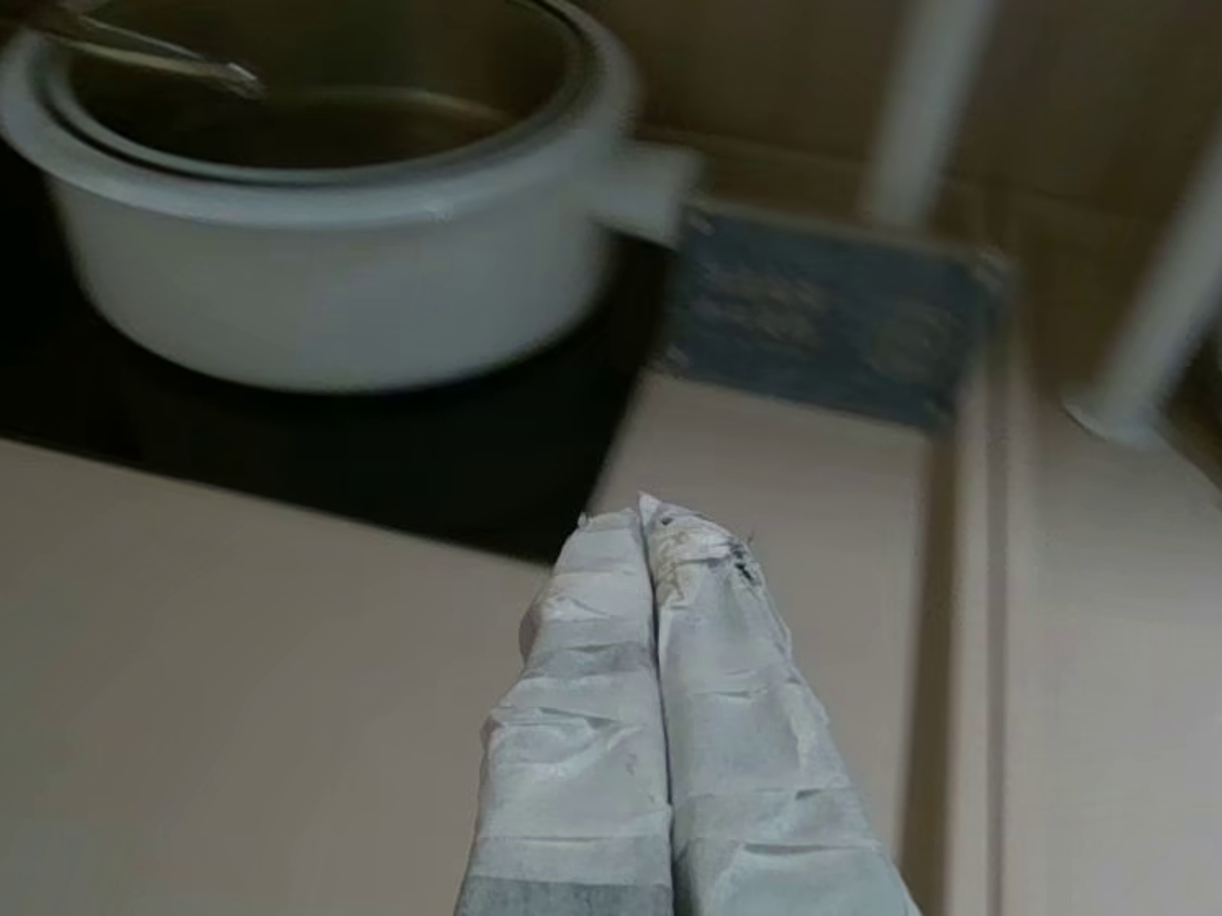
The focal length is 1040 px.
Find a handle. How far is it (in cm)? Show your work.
Pixel: (648, 182)
Endpoints: (602, 173), (686, 201)
Size in the image = √((686 − 602)² + (201 − 173)²) = 89 px
Actual size ≈ 4.3 cm
Distance = focal length × actual size / size in the image = 1040 × 4.3 / 89 = 50.2 cm
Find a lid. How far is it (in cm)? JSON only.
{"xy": [416, 84], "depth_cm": 61.9}
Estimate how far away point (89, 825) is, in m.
0.350
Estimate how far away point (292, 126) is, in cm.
61.6
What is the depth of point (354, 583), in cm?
43.0
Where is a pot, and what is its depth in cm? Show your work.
Pixel: (336, 234)
Endpoints: (53, 196), (686, 196)
Size in the image = 686 − 53 = 633 px
Actual size ≈ 29.8 cm
Distance = focal length × actual size / size in the image = 1040 × 29.8 / 633 = 49.0 cm
